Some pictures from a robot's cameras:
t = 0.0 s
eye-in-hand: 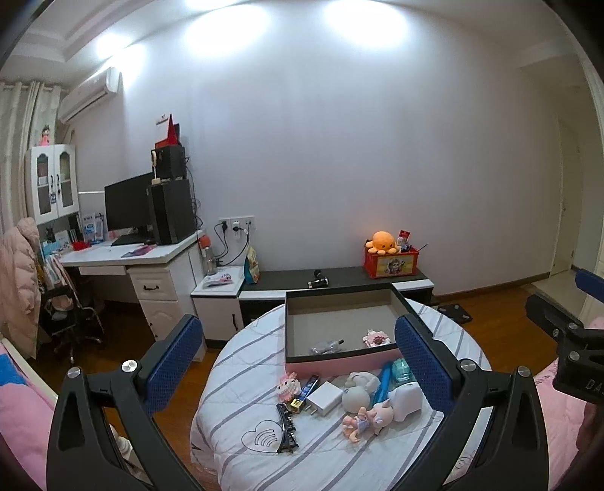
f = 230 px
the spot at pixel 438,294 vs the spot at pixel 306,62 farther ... spot at pixel 438,294
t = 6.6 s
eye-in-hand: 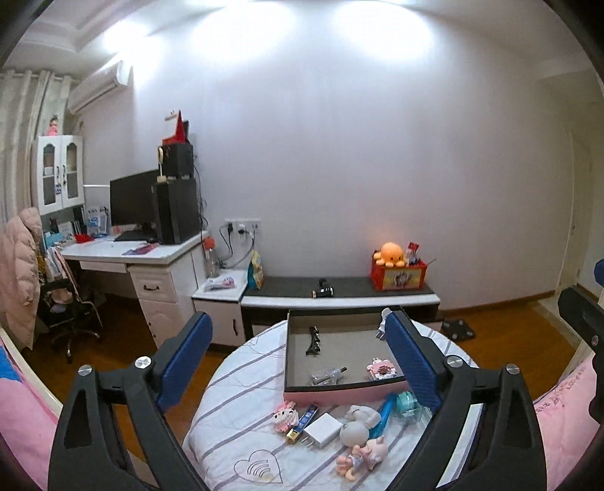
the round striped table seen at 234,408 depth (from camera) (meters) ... 0.320
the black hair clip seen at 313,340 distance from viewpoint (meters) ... 0.487
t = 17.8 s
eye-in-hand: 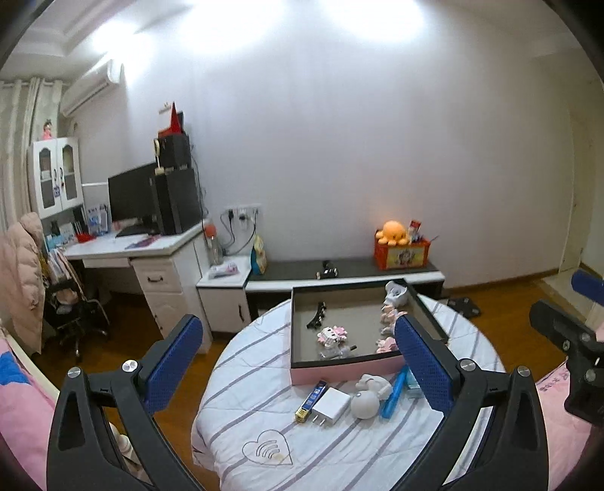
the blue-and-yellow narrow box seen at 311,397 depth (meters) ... 0.300
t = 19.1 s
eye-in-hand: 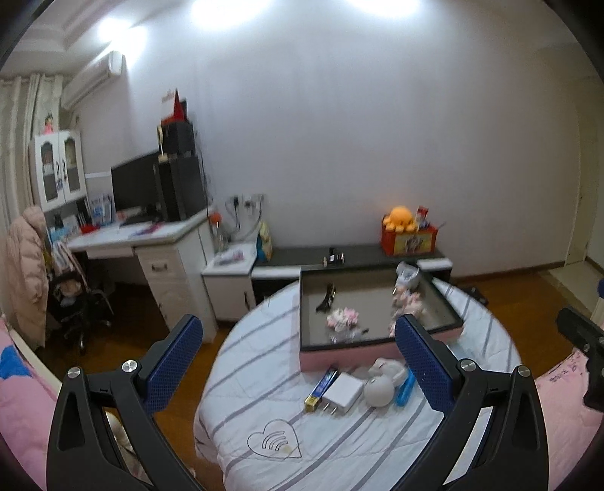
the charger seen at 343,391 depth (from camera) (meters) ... 0.269
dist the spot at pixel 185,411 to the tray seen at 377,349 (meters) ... 1.071
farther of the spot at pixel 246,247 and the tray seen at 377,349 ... spot at pixel 246,247
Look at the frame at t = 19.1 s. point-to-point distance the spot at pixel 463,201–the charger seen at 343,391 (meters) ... 1.646
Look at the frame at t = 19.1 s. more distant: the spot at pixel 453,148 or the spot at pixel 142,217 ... spot at pixel 142,217
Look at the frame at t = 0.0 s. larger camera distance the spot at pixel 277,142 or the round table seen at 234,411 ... spot at pixel 277,142
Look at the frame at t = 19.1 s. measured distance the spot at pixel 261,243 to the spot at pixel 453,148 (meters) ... 1.420
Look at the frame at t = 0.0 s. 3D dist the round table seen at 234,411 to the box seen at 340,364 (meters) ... 0.197
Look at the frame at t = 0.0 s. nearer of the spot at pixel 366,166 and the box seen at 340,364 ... box seen at 340,364
